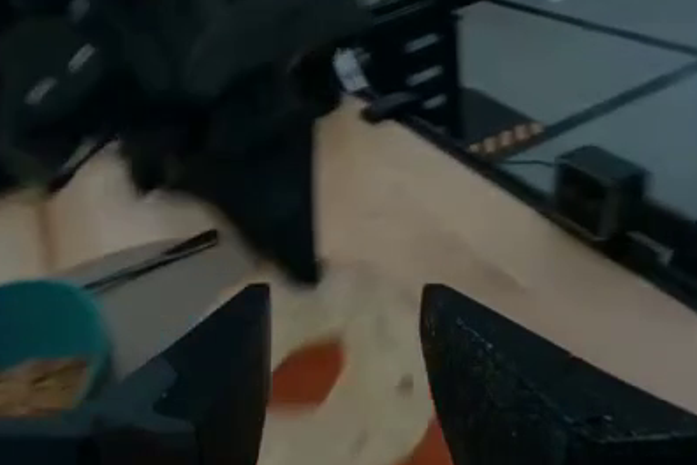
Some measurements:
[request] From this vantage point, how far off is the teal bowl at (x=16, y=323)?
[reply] 33.8 cm
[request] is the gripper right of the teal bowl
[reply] Yep
